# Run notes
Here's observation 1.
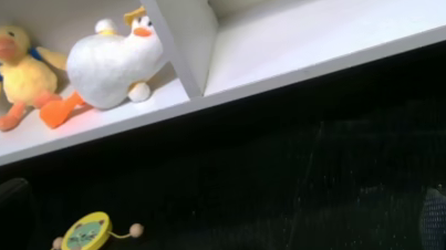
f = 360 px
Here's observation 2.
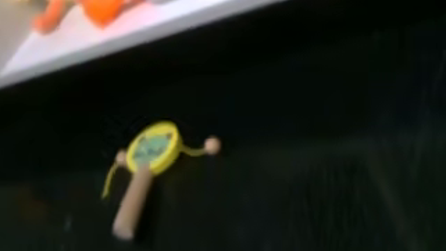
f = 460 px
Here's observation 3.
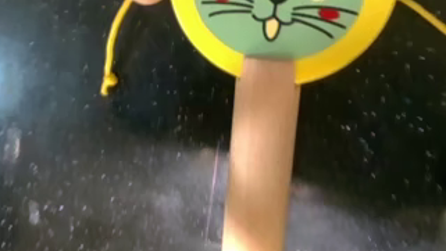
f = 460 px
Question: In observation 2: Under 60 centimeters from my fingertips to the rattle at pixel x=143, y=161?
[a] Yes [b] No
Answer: [a] Yes

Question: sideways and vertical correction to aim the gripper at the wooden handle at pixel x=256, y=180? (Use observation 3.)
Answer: 1.4 centimeters right, 0.7 centimeters up

